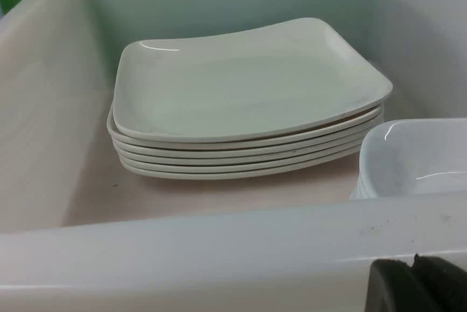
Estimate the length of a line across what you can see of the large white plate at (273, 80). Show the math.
Real span ≈ 22.6 cm
Opposite edges: (114, 101), (371, 65)
Span in the image = √((371 − 114)² + (101 − 65)²) = 260 px
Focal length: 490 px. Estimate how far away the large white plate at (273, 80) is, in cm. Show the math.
Distance = focal length × real span / span in the image = 490 × 22.6 / 260 = 42.6 cm
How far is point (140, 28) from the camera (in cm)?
57.6
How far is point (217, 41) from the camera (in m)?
0.542
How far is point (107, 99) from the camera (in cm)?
55.4
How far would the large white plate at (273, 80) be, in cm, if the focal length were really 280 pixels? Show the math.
Distance = focal length × real span / span in the image = 280 × 22.6 / 260 = 24.3 cm
